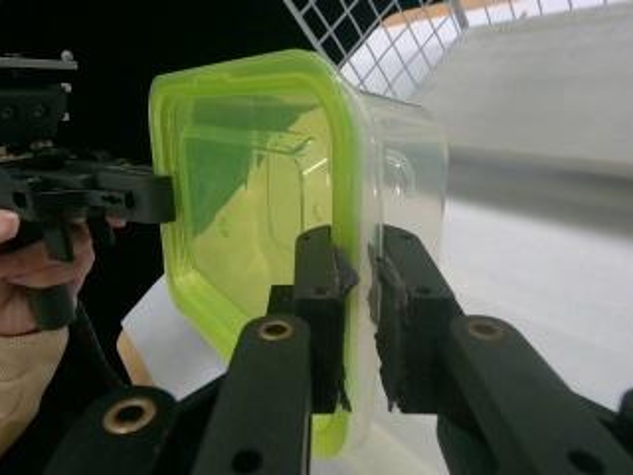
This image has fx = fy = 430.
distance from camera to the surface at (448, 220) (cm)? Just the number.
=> 30.9
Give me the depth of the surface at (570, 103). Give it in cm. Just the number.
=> 29.9
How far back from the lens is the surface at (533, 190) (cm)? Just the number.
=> 28.2
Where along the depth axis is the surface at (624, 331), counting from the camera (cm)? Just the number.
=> 20.3
